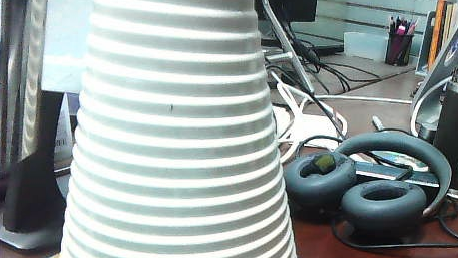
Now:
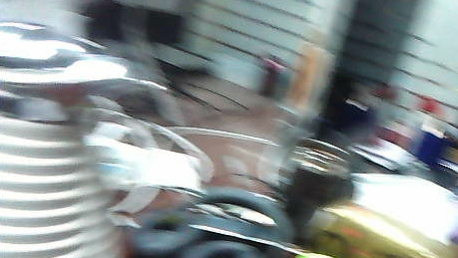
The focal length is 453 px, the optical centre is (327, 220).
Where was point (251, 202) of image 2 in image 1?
[403, 145]
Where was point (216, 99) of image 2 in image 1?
[348, 72]
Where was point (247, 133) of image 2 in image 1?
[383, 96]
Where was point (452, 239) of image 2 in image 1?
out of view
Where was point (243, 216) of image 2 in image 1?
[396, 161]
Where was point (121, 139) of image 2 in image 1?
hidden
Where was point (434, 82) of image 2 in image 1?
out of view
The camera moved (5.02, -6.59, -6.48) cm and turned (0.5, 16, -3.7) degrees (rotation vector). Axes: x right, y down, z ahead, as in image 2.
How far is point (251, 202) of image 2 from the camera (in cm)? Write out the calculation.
In image 1: (403, 145)
Lens distortion: small
Corrected for the turn = (403, 145) rotated by (-0.5, -16, 3.7) degrees = (280, 151)
Disparity in y = 151 - 202 = -51 px
Pixels from centre = 151 - 220 = -69 px
Depth = (focal length * move down - pixels from centre * move ahead) / disparity = (453 * (-6.59) - (-69) * (-6.48)) / (-51) = (-2985.27 - 447.12) / (-51) = -3432.39 / (-51) = 67.3 cm
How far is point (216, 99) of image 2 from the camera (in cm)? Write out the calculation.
In image 1: (348, 72)
Lens distortion: small
Corrected for the turn = (348, 72) rotated by (-0.5, -16, 3.7) degrees = (230, 70)
Disparity in y = 70 - 99 = -29 px
Pixels from centre = 70 - 220 = -150 px
Depth = (focal length * move down - pixels from centre * move ahead) / disparity = (453 * (-6.59) - (-150) * (-6.48)) / (-29) = (-2985.27 - 972) / (-29) = -3957.27 / (-29) = 136.5 cm
